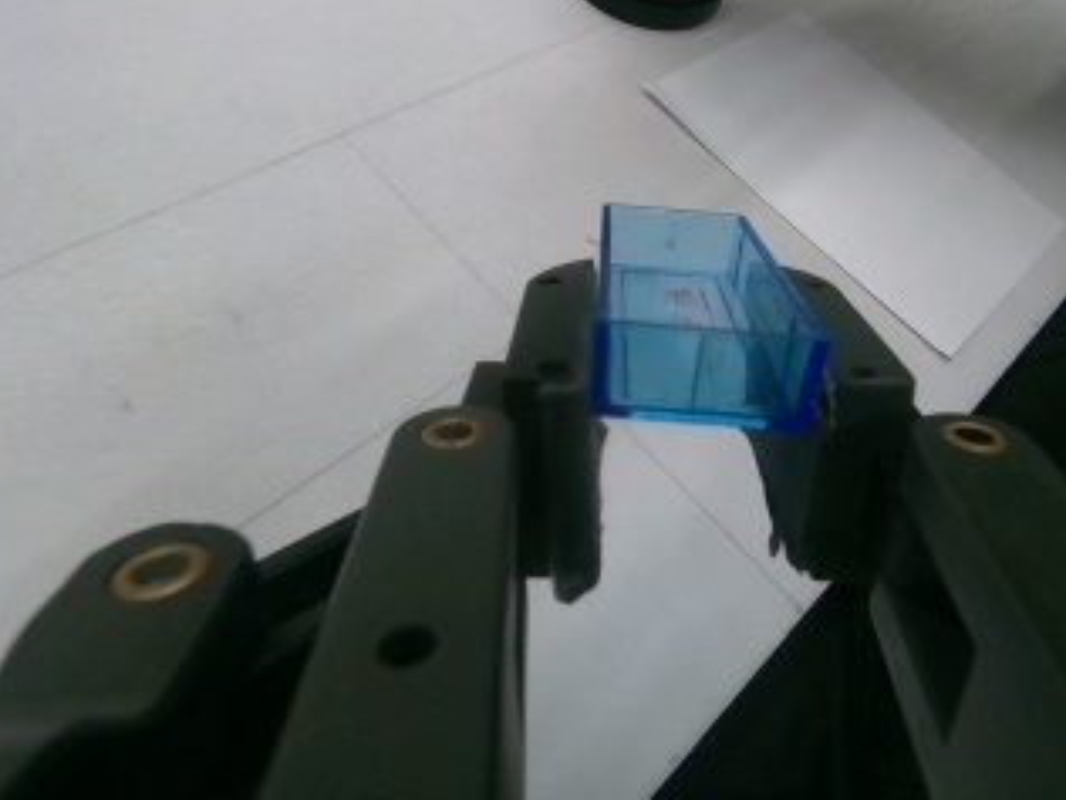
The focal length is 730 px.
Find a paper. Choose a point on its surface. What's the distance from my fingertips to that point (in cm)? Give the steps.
Where the fingertips would meet: at (656, 363), depth ≈ 10.8 cm
Paper: at (885, 187), depth ≈ 28.1 cm
Forward = object depth − fingertip depth = 28.1 − 10.8 = 17.3 cm
Right of the fingertips ≈ 9.6 cm
Down from the fingertips ≈ -7.6 cm
Straight-line distance = √(forward² + right² + down²) = √(17.3² + 9.6² + (-7.6)²) = 21.2 cm
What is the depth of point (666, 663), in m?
0.178
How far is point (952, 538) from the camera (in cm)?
7.0
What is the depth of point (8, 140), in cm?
20.3
